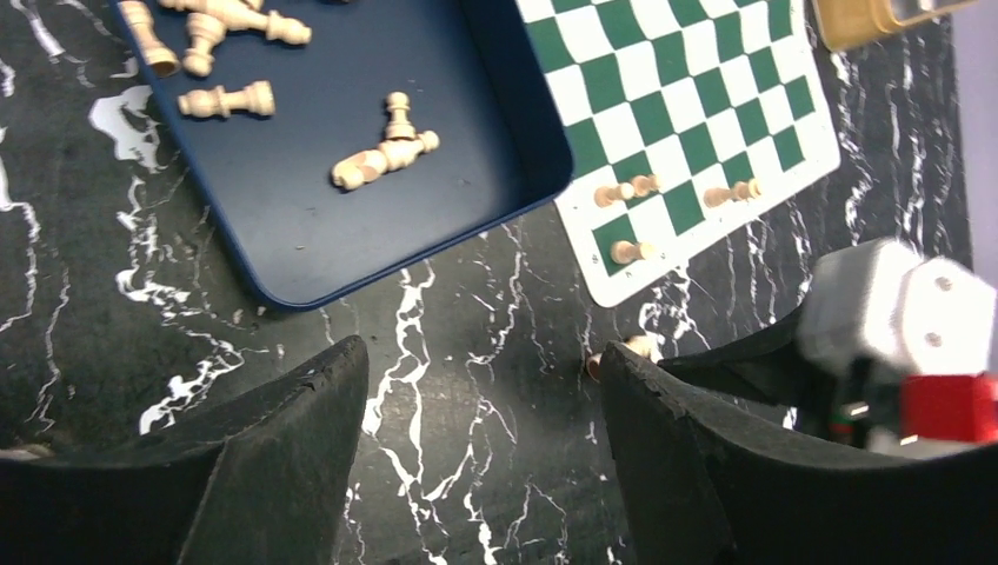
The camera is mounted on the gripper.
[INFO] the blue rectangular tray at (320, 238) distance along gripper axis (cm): 11.8
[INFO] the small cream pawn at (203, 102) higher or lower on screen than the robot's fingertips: higher
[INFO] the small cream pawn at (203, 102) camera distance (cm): 24.5
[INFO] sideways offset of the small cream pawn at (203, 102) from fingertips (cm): 13.7 to the left
